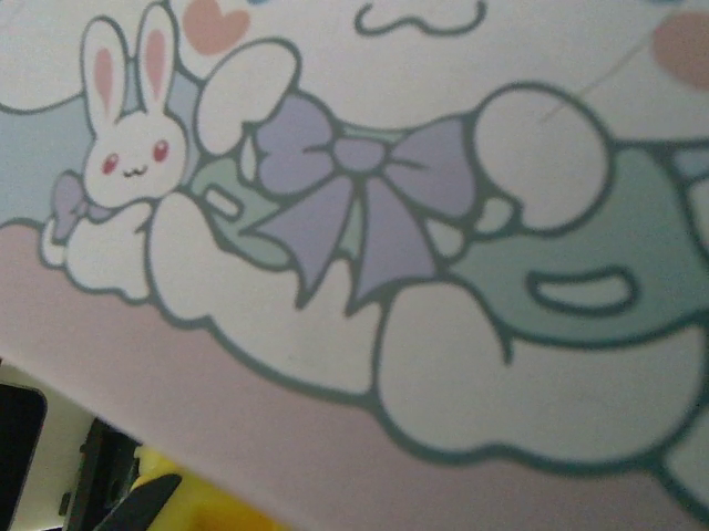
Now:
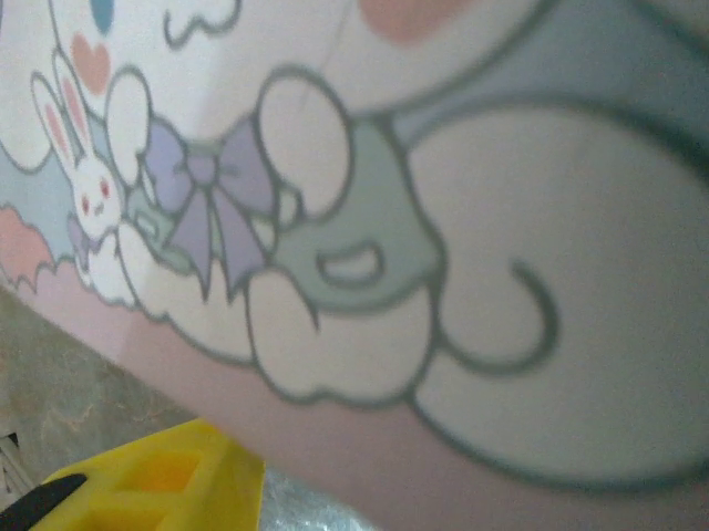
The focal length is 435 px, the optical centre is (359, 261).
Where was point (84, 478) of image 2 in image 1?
on the gripper
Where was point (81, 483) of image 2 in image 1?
on the gripper
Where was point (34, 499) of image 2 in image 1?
on the gripper
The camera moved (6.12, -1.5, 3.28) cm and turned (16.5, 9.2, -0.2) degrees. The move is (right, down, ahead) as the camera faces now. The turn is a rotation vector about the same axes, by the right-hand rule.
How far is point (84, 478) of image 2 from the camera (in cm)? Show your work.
Same point in image 1: it moves with the camera, so can't triangulate
Depth by eye ≈ 6.3 cm
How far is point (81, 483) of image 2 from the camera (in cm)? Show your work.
Same point in image 1: it moves with the camera, so can't triangulate
Depth by eye ≈ 6.1 cm
